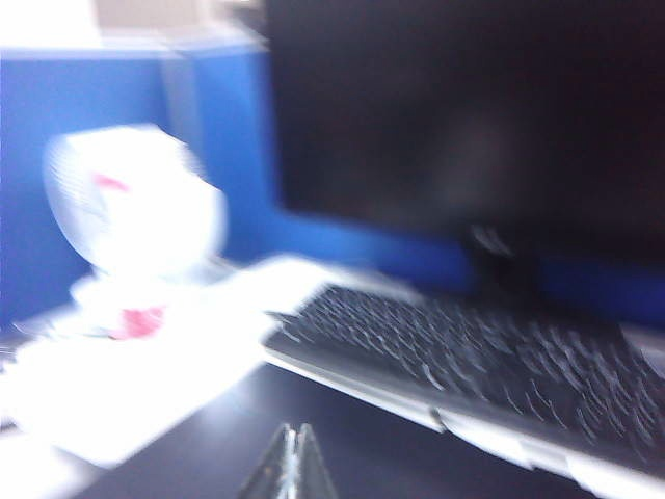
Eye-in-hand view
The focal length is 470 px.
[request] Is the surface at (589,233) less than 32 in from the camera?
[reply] Yes
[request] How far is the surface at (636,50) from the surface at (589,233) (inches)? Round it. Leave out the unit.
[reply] 6
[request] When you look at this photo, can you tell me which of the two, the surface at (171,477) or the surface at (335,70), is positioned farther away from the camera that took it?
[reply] surface at (335,70)
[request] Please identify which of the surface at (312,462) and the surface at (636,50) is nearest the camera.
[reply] surface at (312,462)
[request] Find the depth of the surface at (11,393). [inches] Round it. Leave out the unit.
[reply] 21
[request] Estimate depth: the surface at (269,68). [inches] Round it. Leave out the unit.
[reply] 23
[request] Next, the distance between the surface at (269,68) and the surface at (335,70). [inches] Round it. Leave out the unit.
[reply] 4
